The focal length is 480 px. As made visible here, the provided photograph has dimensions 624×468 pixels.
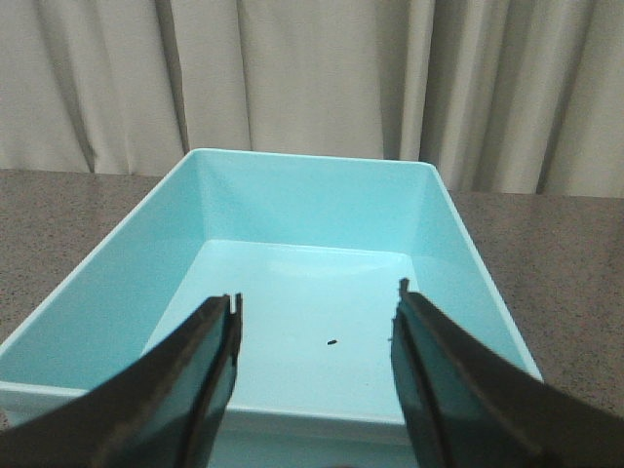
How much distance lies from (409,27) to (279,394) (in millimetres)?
471

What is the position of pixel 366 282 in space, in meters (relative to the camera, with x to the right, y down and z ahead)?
(0.050, 0.066, 0.449)

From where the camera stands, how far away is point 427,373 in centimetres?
9.4

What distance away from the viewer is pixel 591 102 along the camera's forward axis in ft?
2.120

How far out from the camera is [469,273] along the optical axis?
0.304 metres

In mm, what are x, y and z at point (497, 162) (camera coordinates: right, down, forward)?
(267, -72, 693)

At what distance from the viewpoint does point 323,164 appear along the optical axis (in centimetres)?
46.2

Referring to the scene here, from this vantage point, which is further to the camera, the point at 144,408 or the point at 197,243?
the point at 197,243

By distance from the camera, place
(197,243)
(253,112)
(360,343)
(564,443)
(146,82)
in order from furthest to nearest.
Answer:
1. (253,112)
2. (146,82)
3. (197,243)
4. (360,343)
5. (564,443)

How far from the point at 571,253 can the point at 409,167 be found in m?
0.219

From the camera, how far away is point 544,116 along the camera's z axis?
0.640 meters

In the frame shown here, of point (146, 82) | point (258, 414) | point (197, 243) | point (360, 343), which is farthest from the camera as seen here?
point (146, 82)

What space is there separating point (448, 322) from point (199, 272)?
0.380 m

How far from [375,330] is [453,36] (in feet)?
1.379

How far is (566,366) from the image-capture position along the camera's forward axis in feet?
1.194

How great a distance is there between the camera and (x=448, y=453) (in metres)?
0.084

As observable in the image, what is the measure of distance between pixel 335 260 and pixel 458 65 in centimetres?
32.6

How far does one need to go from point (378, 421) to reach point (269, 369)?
0.171 m

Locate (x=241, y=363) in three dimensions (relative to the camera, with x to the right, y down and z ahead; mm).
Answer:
(-52, 109, 348)

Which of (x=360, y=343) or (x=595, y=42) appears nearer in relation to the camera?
(x=360, y=343)

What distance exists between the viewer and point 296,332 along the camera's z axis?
38.0cm

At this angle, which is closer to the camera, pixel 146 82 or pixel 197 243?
pixel 197 243

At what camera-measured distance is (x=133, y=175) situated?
2.180 ft
